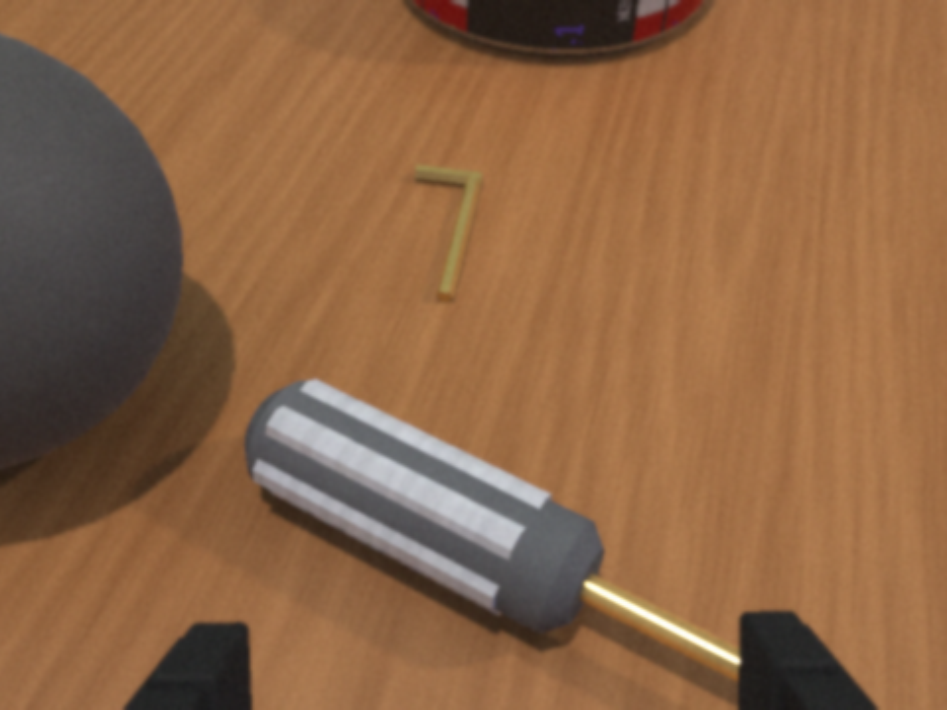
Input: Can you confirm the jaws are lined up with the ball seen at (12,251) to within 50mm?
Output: no
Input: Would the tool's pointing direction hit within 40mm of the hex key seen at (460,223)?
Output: no
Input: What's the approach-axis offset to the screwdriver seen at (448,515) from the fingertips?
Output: 31mm
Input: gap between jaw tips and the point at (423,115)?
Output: 156mm
